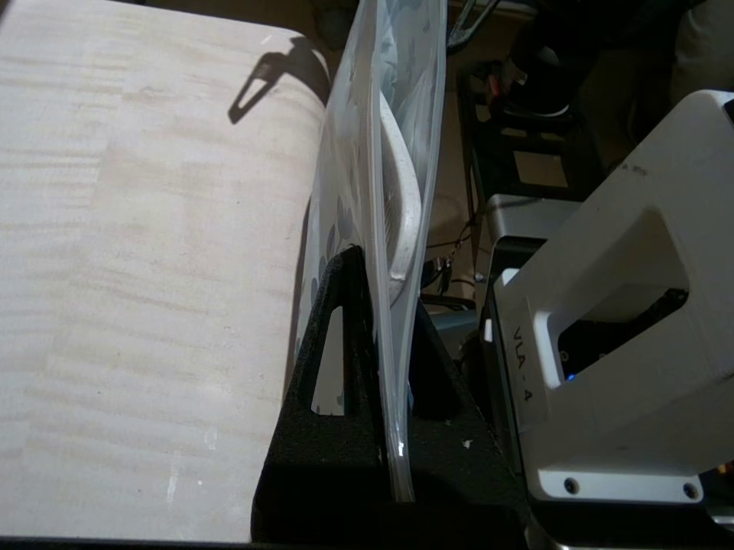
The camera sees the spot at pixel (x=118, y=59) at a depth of 30 centimetres.
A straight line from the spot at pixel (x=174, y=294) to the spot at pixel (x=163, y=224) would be 4 centimetres long.
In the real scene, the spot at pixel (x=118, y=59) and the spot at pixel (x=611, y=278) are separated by 36 centimetres, point to point.
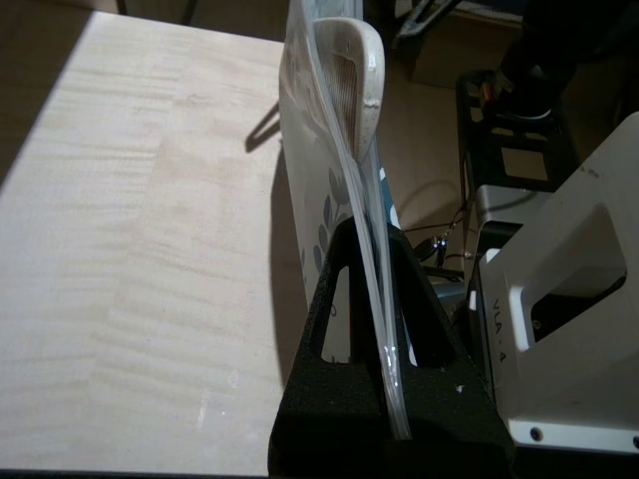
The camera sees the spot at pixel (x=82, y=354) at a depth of 23 centimetres.
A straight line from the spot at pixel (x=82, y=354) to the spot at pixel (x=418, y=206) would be 119 centimetres long.
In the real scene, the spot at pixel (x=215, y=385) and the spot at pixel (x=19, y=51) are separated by 29 centimetres, point to point.
